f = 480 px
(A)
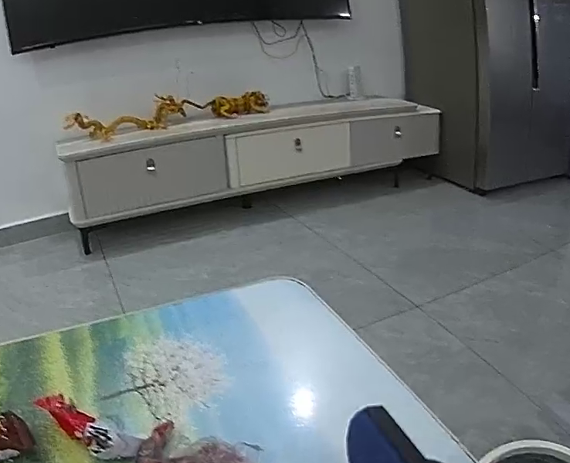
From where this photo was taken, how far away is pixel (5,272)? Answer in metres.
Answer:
Relative to the camera, pixel (5,272) sits at a depth of 1.62 meters.
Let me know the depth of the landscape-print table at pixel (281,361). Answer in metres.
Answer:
The camera's distance to the landscape-print table at pixel (281,361) comes out to 0.44 meters.
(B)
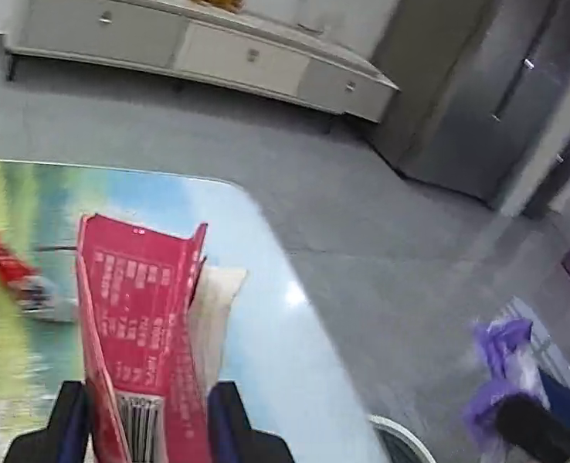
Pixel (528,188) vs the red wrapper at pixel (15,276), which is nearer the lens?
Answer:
Between the red wrapper at pixel (15,276) and pixel (528,188), the nearer to the camera turns out to be the red wrapper at pixel (15,276).
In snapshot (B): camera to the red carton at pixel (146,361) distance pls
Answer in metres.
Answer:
In camera coordinates, the red carton at pixel (146,361) has a depth of 0.10 meters.
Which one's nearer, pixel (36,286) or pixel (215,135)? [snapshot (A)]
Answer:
Measured from the camera, the closer of pixel (36,286) and pixel (215,135) is pixel (36,286).
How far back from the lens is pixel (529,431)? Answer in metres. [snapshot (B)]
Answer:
Along the camera's viewing axis, pixel (529,431) is 0.15 meters out.
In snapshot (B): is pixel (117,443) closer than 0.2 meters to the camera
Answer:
yes
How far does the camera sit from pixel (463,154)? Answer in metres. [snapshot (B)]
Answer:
From where the picture was taken, pixel (463,154) is about 2.52 meters away.
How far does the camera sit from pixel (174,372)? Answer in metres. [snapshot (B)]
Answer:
Seen from the camera, pixel (174,372) lies at a depth of 0.10 meters.
